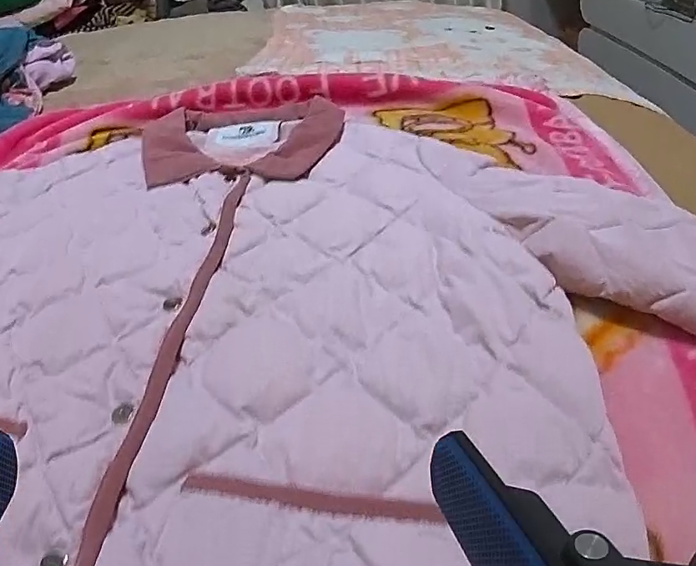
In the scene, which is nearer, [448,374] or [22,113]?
[448,374]

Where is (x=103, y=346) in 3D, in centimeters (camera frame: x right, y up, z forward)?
(-15.7, -4.1, 30.2)

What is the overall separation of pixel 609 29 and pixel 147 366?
7.281 feet

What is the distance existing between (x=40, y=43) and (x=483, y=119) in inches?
38.27

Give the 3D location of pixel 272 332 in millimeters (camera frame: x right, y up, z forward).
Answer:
(-46, -31, 314)

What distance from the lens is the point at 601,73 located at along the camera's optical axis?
36.93 inches

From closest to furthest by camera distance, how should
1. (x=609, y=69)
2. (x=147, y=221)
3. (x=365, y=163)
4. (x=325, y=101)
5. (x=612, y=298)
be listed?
(x=612, y=298) → (x=147, y=221) → (x=365, y=163) → (x=325, y=101) → (x=609, y=69)

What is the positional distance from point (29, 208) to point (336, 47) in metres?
0.79

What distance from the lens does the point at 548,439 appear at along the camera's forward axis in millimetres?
248

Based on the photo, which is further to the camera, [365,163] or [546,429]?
[365,163]

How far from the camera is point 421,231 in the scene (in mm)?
399

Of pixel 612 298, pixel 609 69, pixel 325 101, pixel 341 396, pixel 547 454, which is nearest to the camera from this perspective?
pixel 547 454

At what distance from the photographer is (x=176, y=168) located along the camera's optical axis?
501 millimetres

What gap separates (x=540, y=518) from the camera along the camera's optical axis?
0.278 feet

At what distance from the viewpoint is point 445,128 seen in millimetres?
624

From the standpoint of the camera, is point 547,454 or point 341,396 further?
point 341,396

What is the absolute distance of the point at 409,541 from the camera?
204 millimetres

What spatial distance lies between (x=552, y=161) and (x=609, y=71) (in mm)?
1699

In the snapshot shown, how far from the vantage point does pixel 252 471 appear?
23.1 centimetres

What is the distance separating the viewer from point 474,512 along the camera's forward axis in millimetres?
96

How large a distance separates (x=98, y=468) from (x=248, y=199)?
294mm

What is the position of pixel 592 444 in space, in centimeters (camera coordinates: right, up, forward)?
(13.8, -8.4, 24.7)

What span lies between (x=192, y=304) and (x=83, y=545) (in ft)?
0.60
